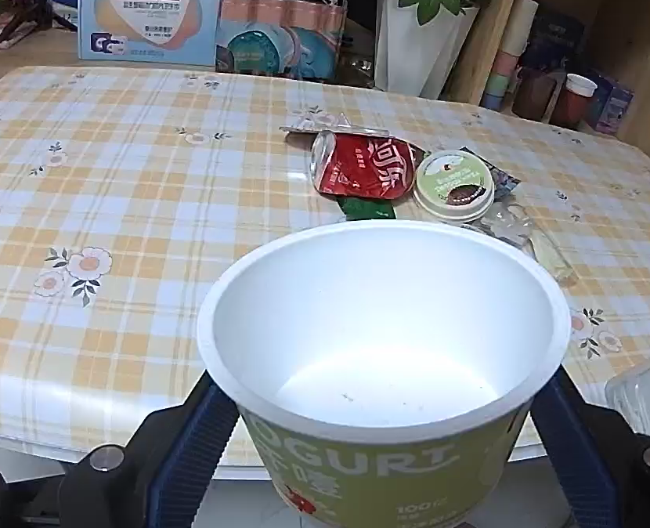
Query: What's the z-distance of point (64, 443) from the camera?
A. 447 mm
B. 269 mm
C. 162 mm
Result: B. 269 mm
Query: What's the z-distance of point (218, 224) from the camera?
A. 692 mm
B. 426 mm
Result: B. 426 mm
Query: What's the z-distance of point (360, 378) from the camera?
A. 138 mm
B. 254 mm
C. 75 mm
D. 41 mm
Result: A. 138 mm
